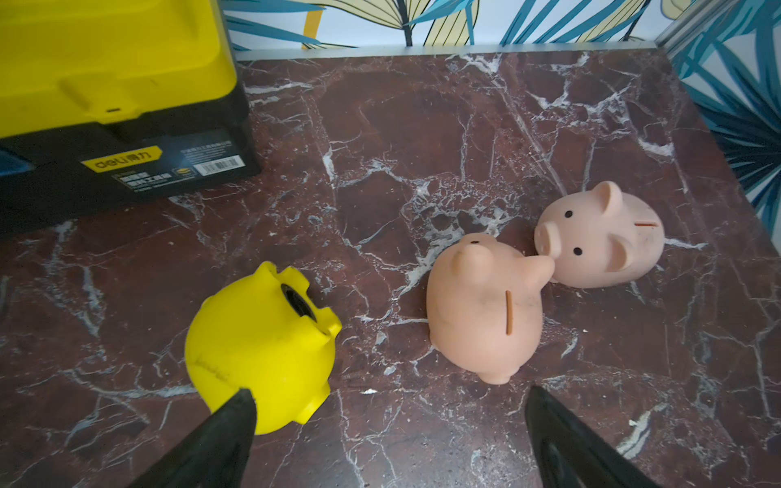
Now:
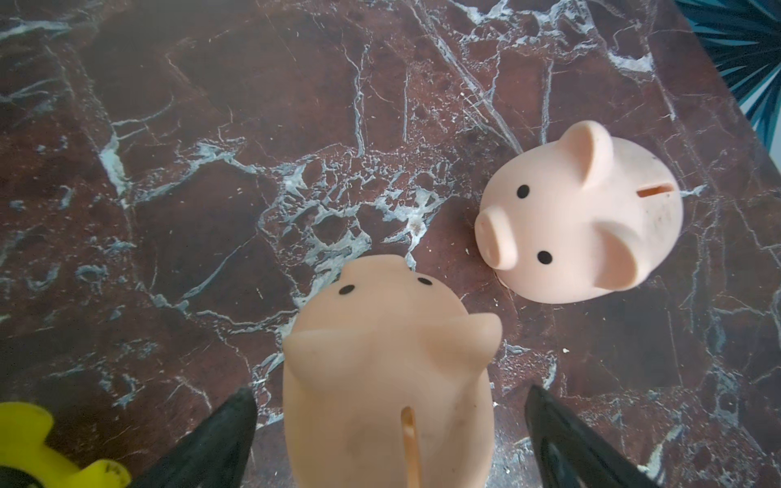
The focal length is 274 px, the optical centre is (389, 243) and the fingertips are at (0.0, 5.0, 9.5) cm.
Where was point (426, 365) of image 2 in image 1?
[517, 276]
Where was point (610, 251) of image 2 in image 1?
[615, 249]
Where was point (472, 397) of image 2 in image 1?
[534, 298]
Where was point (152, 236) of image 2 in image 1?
[345, 206]
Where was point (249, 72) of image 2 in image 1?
[402, 122]
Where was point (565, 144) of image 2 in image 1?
[595, 192]
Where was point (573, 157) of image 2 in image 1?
[599, 199]
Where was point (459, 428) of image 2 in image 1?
[530, 306]
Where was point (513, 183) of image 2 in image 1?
[562, 209]
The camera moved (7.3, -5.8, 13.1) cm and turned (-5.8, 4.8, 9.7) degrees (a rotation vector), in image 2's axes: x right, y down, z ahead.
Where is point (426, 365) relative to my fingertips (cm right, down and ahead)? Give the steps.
Match in image 1: (517, 276)
Lens distortion: small
Without the rotation = (517, 276) rotated by (5.8, -4.8, -9.7) degrees = (491, 228)
Disparity in y = 228 - 365 = -137 px
Pixels from centre = 228 - 243 = -15 px
Depth = (focal length * move down - pixels from centre * move ahead) / disparity = (274 * (-5.8) - (-15) * 13.1) / (-137) = (-1589.2 - (-196.5)) / (-137) = -1392.7 / (-137) = 10.2 cm
Right of the camera: about 1.4 cm
Down from the camera: about 4.2 cm
Offset = (right, down, depth) - fingertips = (1.4, 4.2, 10.2) - (0.0, 5.0, 9.5) = (1.4, -0.8, 0.7) cm
Would the fingertips close on that exact spot? maybe
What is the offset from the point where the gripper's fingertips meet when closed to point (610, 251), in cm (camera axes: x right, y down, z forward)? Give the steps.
Match in image 1: (615, 249)
Lens distortion: small
Without the rotation = (615, 249) rotated by (5.8, -4.8, -9.7) degrees = (576, 187)
Disparity in y = 187 - 251 = -64 px
Pixels from centre = 187 - 243 = -56 px
Depth = (focal length * move down - pixels from centre * move ahead) / disparity = (274 * (-5.8) - (-56) * 13.1) / (-64) = (-1589.2 - (-733.6)) / (-64) = -855.6 / (-64) = 13.4 cm
Right of the camera = (x - centre x) * depth / focal length = (610 - 389) * 13.4 / 274 = 10.8 cm
Down from the camera = (y - centre y) * depth / focal length = (251 - 243) * 13.4 / 274 = 0.4 cm
Offset = (right, down, depth) - fingertips = (10.8, 0.4, 13.4) - (0.0, 5.0, 9.5) = (10.8, -4.6, 3.9) cm
Would the fingertips close on that exact spot? no
